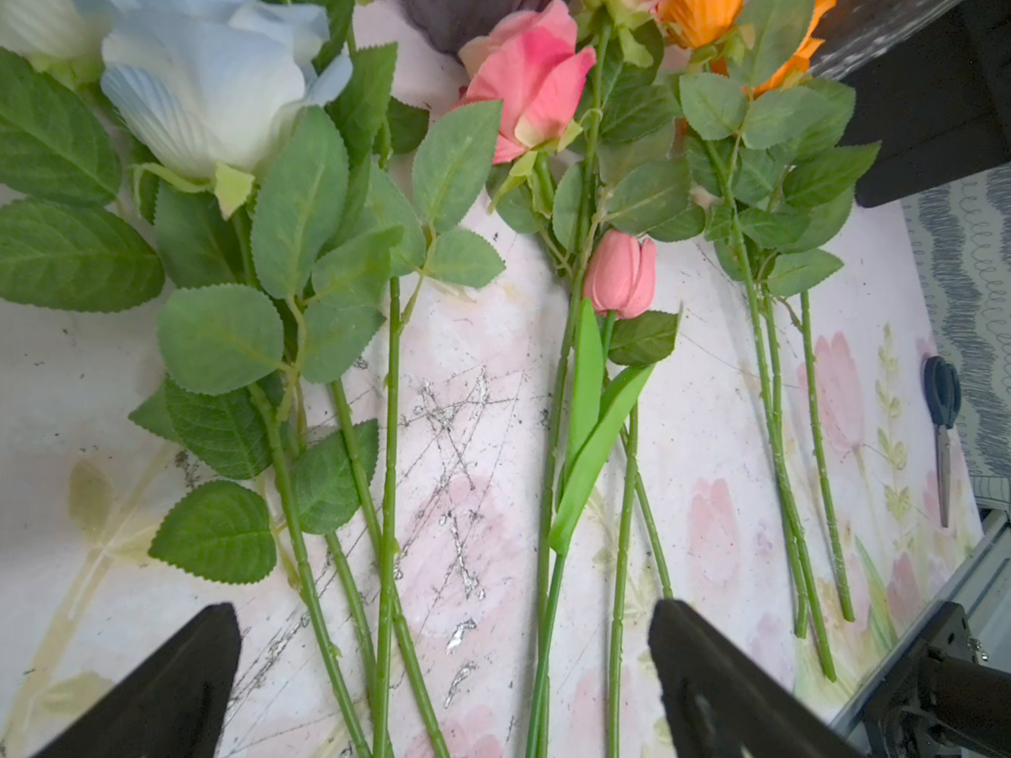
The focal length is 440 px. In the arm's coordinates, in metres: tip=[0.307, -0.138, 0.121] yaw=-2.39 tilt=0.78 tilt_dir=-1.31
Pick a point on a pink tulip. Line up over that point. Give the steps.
Pink tulip: pixel (621, 275)
Spot straight below the gripper: (343, 554)
Error right in the image ≈ 0.128 m
Error up in the image ≈ 0.124 m
Image right, in the arm's axes = (cos(yaw), sin(yaw)) = (cos(-2.39), sin(-2.39)) = (-0.731, -0.683)
Image up, in the arm's axes = (-sin(yaw), cos(yaw)) = (0.683, -0.731)
Move = error right × image right + error up × image up = 0.128 × (-0.731, -0.683) + 0.124 × (0.683, -0.731) = (-0.009, -0.178) m
Goal = tip + move = (0.307, -0.138) + (-0.009, -0.178) = (0.298, -0.316) m
Distance to move = √((-0.009)² + (-0.178)²) = 0.178 m
Lined up before the move (within 0.02 m)? 0.178 ≥ 0.02, so no
